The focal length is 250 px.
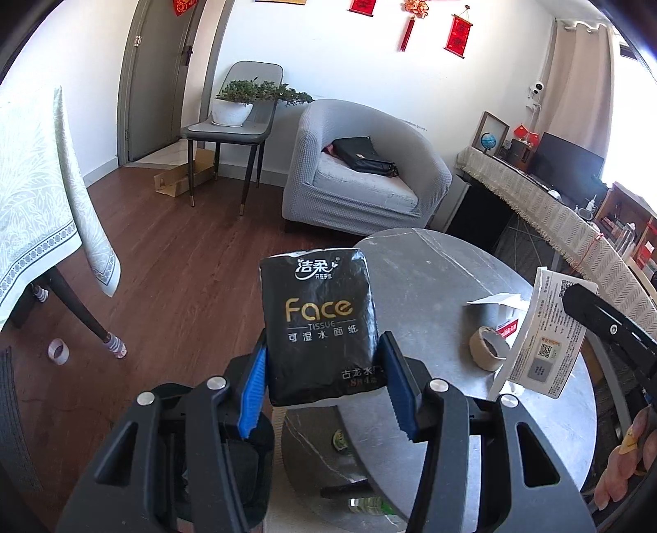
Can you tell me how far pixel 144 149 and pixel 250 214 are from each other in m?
1.51

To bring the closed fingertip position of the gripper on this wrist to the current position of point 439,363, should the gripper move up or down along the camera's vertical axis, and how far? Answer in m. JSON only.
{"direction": "down", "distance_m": 0.048}

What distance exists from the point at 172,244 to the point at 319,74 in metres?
1.24

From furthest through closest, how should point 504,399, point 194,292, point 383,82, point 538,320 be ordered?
point 383,82
point 194,292
point 538,320
point 504,399

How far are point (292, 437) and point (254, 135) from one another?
1159 millimetres

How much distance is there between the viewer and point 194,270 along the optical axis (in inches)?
34.82

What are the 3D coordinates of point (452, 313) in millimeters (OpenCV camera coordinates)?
(143, 47, 259)

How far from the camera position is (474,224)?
4.763 ft

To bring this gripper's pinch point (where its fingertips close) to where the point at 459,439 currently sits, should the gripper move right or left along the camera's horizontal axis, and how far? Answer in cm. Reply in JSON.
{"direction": "right", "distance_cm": 3.6}

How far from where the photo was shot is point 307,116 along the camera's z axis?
90.5cm

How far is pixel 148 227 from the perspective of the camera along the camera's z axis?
99.4cm

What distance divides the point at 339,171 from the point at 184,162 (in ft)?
4.61

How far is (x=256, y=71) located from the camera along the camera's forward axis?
107.2 cm

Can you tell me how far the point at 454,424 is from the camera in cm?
5.6

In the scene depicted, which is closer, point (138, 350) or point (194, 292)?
point (138, 350)

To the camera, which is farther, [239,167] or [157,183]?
[239,167]

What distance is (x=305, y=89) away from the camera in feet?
3.98

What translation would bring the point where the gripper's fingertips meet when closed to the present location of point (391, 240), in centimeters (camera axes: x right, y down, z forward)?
(9.2, -7.9, 21.5)

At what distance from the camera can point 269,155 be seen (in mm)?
1475

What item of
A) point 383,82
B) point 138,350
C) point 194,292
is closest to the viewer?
point 138,350

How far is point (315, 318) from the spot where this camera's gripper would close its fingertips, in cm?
2.7

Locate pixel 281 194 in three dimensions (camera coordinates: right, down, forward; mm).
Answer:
(-285, -490, 1532)

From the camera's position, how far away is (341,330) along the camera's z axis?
0.11 metres

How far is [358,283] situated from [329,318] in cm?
2.3

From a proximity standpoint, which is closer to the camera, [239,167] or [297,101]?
[297,101]

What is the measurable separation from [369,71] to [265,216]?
1077 mm

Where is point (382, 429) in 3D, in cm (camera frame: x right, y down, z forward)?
(3.8, 10.8, 14.5)
